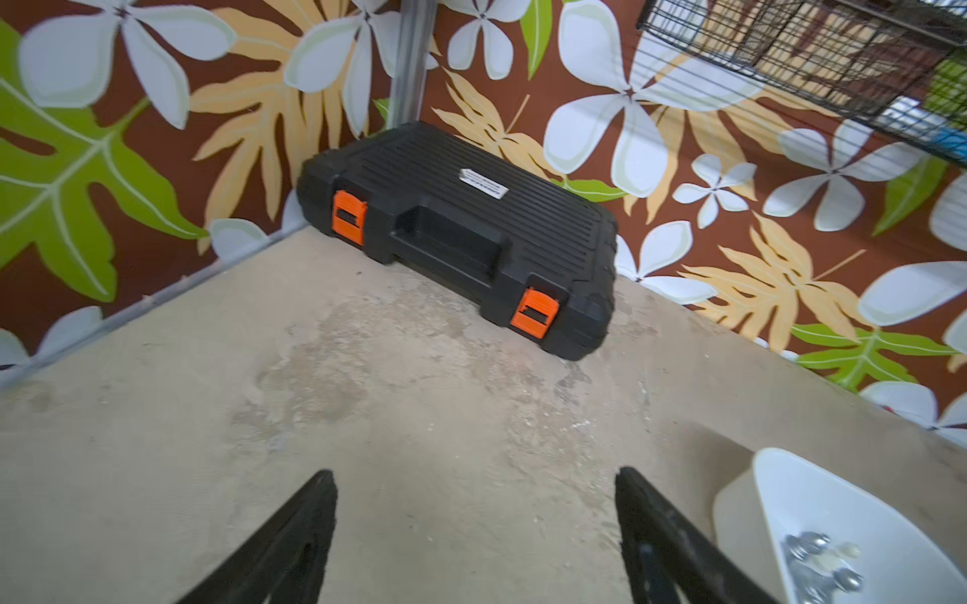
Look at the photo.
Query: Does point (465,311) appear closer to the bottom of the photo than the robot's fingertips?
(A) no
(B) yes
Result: A
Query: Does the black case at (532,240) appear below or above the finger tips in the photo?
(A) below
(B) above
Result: B
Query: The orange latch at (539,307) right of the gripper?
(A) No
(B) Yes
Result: B
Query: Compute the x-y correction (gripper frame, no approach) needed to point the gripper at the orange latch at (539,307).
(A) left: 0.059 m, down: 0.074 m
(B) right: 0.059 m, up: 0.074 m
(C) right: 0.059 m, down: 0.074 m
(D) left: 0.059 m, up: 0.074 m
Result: C
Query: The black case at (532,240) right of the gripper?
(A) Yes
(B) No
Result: A
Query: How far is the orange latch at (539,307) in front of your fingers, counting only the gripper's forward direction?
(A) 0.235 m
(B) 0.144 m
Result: A
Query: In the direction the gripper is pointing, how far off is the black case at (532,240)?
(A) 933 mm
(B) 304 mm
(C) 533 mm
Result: B
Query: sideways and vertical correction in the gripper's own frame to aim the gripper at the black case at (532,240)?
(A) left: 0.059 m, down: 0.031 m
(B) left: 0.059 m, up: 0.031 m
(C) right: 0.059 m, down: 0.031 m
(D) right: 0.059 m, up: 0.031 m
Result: C
